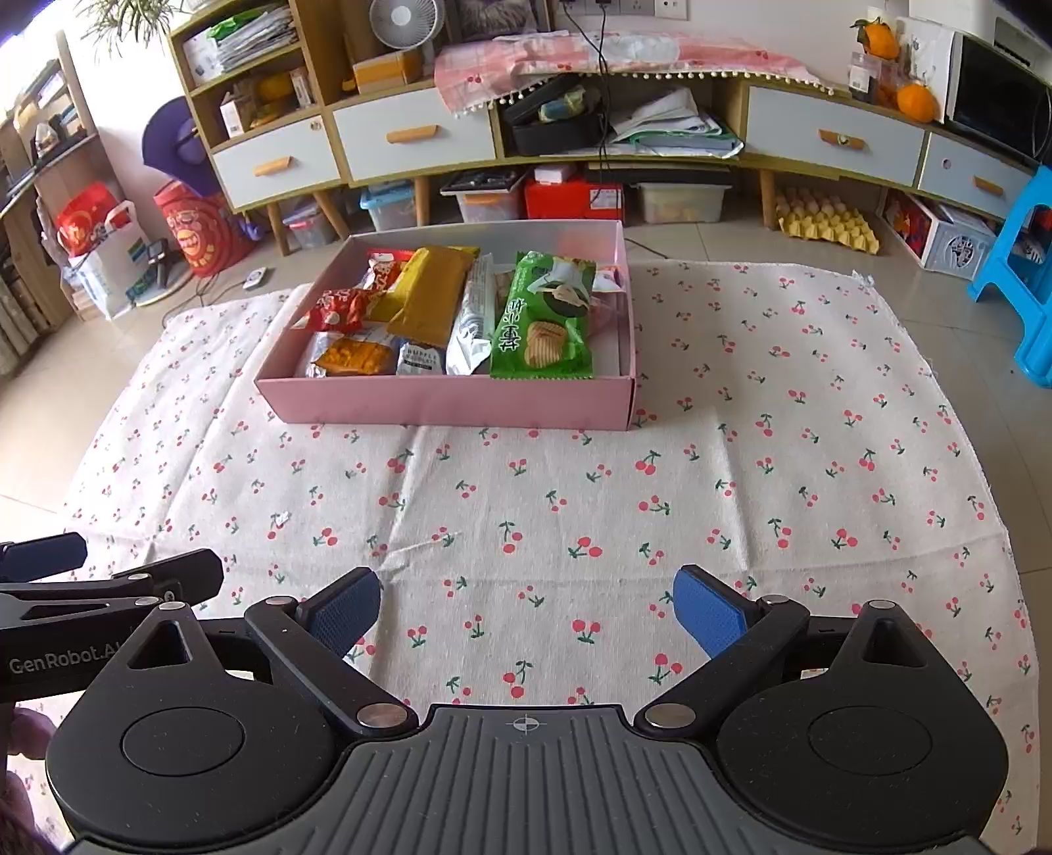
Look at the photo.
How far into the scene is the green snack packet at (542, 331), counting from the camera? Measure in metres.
0.270 m

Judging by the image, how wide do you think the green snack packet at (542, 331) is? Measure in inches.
1.9 in

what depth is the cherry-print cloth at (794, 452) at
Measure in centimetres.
27.7 cm

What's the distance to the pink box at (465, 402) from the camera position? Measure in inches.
11.7 in

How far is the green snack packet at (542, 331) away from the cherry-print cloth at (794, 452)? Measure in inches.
6.8 in

